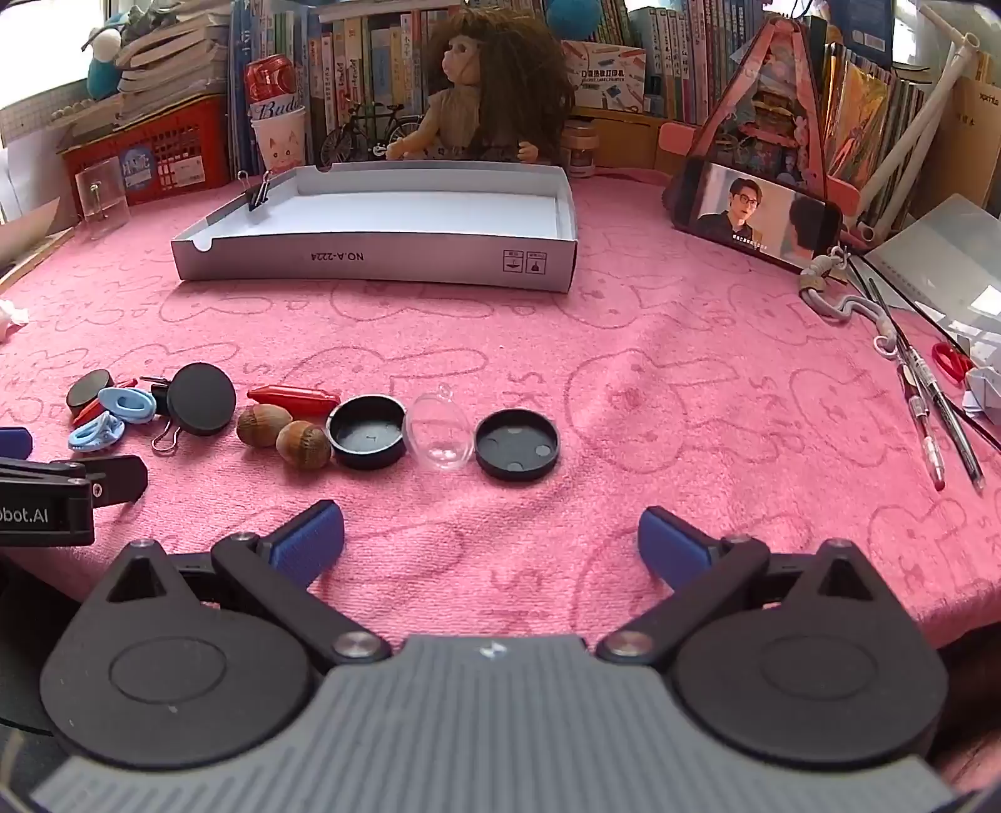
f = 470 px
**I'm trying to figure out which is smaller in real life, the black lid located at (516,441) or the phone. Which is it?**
the black lid

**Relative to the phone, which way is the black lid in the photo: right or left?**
left

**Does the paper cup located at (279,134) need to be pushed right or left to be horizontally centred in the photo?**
right

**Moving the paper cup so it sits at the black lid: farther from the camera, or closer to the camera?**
closer

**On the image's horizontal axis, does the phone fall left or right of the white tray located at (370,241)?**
right

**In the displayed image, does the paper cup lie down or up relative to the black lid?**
up

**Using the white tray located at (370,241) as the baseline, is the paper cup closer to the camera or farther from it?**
farther

